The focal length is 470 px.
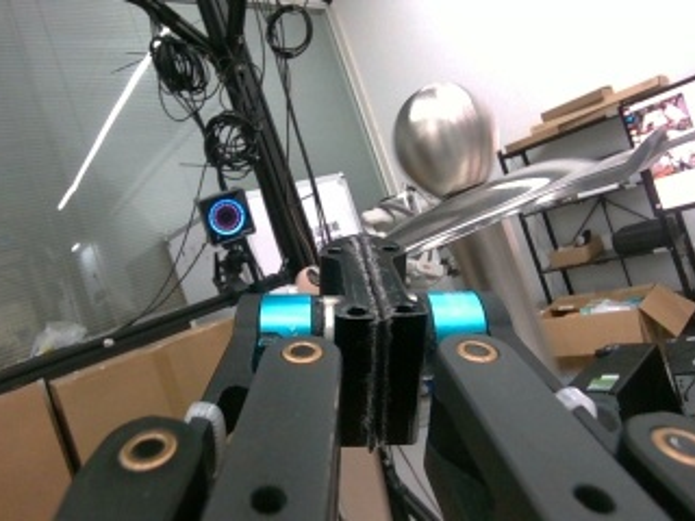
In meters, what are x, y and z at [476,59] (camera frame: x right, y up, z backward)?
(0.850, 1.332, -3.197)

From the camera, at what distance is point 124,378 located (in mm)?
1754

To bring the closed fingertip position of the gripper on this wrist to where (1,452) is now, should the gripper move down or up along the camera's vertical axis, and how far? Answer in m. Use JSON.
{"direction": "down", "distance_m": 0.634}

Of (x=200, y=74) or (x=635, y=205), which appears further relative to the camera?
(x=635, y=205)

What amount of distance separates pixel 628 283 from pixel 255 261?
2.405 metres

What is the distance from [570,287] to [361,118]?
1.985m

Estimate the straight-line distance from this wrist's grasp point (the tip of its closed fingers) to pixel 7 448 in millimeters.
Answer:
1888

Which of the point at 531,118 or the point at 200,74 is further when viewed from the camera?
the point at 531,118

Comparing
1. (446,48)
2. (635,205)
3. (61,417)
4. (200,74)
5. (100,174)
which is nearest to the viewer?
(200,74)

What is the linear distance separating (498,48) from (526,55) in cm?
19.6

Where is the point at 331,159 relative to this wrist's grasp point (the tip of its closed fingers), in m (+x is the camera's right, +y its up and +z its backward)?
(-0.126, 0.749, -3.369)

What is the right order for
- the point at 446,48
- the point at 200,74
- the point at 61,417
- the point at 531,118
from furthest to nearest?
1. the point at 446,48
2. the point at 531,118
3. the point at 61,417
4. the point at 200,74

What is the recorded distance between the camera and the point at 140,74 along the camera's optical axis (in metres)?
2.785

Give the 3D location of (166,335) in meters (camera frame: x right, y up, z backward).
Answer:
(-0.809, -0.335, -2.046)

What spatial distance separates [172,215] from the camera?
274.8 centimetres

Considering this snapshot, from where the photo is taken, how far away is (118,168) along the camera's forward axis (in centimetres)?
258.7

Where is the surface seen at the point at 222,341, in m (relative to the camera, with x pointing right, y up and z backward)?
(-0.557, -0.363, -2.063)

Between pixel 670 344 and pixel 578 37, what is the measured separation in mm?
1886

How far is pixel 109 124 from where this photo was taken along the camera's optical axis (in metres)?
2.601

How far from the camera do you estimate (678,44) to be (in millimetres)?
2458

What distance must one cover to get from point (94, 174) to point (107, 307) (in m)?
0.737

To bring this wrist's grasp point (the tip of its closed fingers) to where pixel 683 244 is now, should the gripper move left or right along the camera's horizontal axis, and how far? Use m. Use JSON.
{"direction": "right", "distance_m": 1.710}

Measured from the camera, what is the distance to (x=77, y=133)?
2.471 meters

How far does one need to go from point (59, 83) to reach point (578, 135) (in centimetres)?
300.0

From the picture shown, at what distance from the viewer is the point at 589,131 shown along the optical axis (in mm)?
2879

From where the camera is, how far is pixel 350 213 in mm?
2610

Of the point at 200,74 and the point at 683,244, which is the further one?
the point at 683,244
